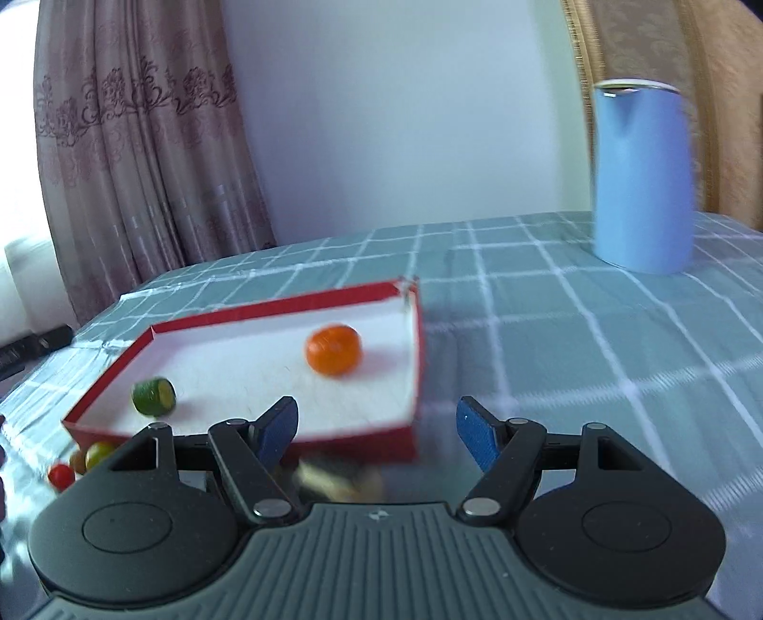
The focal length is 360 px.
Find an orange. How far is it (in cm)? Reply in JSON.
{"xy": [333, 356], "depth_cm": 27.6}
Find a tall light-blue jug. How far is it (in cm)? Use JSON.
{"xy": [641, 176], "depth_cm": 30.8}
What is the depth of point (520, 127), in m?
0.90
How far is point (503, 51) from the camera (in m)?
0.79
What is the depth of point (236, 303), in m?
0.49
